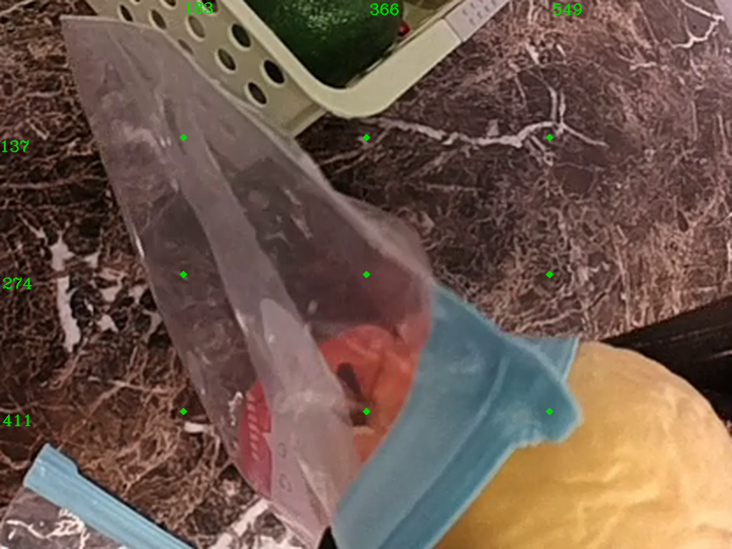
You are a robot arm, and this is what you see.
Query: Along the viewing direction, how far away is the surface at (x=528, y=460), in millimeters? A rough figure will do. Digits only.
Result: 84
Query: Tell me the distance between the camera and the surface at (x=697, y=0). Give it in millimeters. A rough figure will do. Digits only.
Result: 518
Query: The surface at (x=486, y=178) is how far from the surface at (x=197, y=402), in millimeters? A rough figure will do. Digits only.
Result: 179
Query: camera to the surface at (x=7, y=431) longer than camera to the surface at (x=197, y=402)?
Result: no
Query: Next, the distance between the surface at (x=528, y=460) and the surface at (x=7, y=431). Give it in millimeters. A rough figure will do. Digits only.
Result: 171
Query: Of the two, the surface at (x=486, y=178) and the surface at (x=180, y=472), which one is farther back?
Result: surface at (x=486, y=178)
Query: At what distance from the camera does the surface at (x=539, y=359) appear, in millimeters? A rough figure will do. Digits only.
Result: 98
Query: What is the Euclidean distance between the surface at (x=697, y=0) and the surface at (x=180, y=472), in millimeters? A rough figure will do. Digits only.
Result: 628
